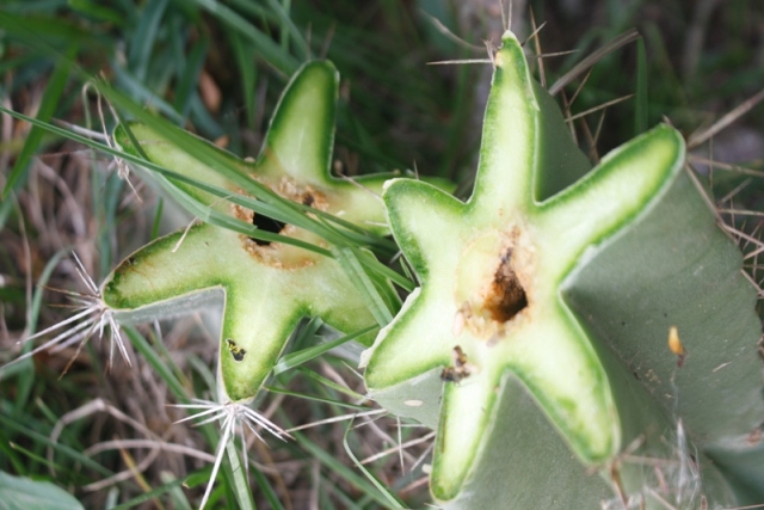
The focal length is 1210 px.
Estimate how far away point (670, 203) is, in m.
0.276
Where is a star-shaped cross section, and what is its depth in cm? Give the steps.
Location: (513, 272)
Edge pixels: (449, 498), (521, 47)
Span in pixels = sqrt((521 - 449)^2 + (498 - 47)^2) = 457 px
True span ≈ 11.0 cm
Distance from the camera = focal length * true span / span in pixels = 1210 * 11.0 / 457 = 29.1 cm
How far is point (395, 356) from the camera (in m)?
0.299
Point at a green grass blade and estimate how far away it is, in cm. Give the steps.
Location: (315, 351)
Edge pixels: (273, 369), (377, 326)
Span in pixels = sqrt((377 - 273)^2 + (369 - 326)^2) = 113 px
True span ≈ 3.2 cm
Distance from the camera = focal length * true span / span in pixels = 1210 * 3.2 / 113 = 34.3 cm
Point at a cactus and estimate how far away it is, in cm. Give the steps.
Location: (251, 260)
Edge pixels: (222, 399), (337, 74)
Span in pixels = sqrt((337 - 222)^2 + (399 - 74)^2) = 345 px
True span ≈ 9.8 cm
Distance from the camera = focal length * true span / span in pixels = 1210 * 9.8 / 345 = 34.4 cm
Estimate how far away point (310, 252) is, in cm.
34.6
